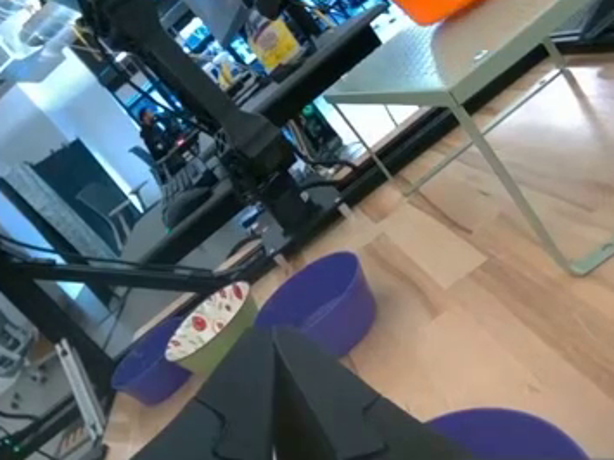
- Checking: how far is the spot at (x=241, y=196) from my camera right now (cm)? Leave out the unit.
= 76.7
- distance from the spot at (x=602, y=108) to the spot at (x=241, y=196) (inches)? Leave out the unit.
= 16.4
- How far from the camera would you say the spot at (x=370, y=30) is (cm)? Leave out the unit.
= 113.4
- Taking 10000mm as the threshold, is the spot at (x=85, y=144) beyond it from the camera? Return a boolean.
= False
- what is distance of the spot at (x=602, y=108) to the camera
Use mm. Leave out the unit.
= 561
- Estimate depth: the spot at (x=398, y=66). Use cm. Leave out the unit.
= 49.0
